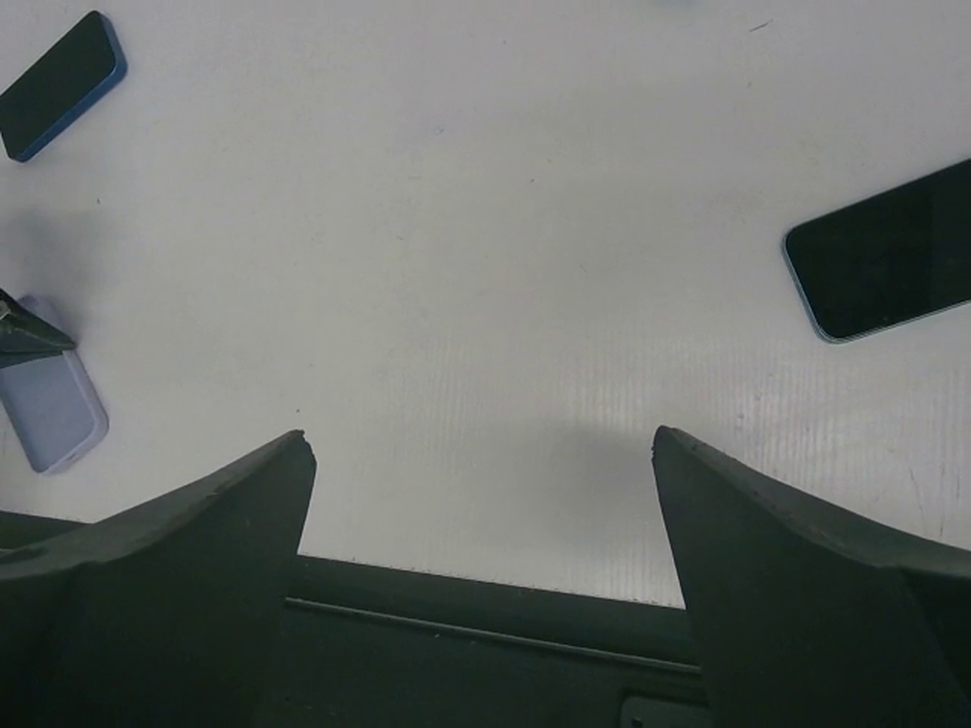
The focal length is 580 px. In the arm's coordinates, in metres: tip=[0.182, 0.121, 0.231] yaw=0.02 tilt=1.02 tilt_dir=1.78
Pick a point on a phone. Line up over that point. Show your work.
Phone: at (885, 261)
Going straight down, the gripper lands at: (593, 437)
Gap right in the image ≈ 0.163 m
Gap up in the image ≈ 0.094 m
Image right, in the arm's axes = (cos(yaw), sin(yaw)) = (cos(0.02), sin(0.02)) = (1.000, 0.020)
Image up, in the arm's axes = (-sin(yaw), cos(yaw)) = (-0.020, 1.000)
Move = gap right · image right + gap up · image up = 0.163 · (1.000, 0.020) + 0.094 · (-0.020, 1.000) = (0.161, 0.097) m
New position = tip + move = (0.182, 0.121) + (0.161, 0.097) = (0.343, 0.218) m
Length of the move = √(0.161² + 0.097²) = 0.188 m
Already lined up (within 0.02 m)? 0.188 ≥ 0.02, so no
